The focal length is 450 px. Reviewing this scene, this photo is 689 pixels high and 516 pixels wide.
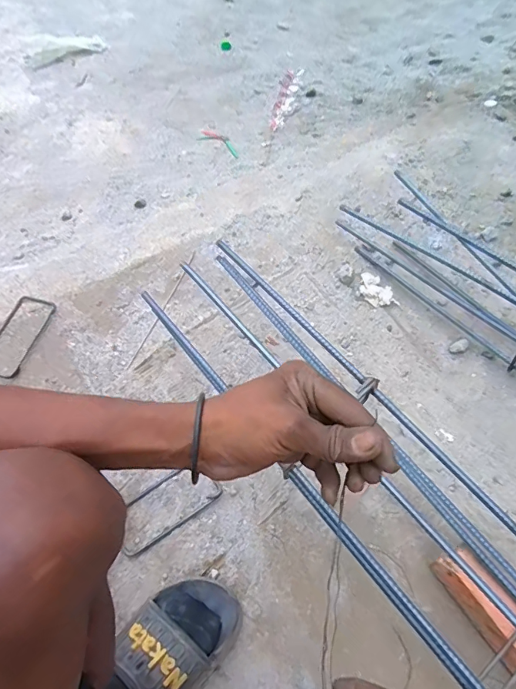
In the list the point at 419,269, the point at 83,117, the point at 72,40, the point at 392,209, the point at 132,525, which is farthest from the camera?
the point at 72,40

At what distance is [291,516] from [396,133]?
2.862 feet

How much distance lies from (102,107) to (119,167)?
0.31 m

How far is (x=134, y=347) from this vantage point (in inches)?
29.59

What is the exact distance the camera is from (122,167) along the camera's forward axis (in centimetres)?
106.2

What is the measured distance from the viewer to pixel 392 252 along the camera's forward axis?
0.84 metres

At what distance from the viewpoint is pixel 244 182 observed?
3.185 ft

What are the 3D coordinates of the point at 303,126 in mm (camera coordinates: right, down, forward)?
(113, -530, 1132)

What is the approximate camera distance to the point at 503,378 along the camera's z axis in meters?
0.68

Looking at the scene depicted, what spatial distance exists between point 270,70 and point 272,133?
1.108ft

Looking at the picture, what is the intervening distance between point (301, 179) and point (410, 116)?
13.92 inches

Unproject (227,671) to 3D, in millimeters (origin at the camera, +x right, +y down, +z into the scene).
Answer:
(-35, 381, 504)

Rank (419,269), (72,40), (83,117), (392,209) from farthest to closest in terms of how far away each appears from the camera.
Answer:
(72,40)
(83,117)
(392,209)
(419,269)

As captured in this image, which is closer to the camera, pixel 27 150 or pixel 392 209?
pixel 392 209

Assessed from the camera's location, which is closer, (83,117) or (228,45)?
(83,117)

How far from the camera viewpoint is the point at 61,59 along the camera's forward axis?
137.9cm

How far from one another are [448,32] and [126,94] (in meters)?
0.94

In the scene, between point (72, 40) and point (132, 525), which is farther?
point (72, 40)

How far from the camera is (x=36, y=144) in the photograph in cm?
115.8

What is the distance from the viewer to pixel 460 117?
3.431ft

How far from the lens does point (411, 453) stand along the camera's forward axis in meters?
0.62

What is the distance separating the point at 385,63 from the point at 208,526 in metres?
1.32

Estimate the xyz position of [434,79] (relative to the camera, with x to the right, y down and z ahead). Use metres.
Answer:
(0.461, -0.689, 1.205)
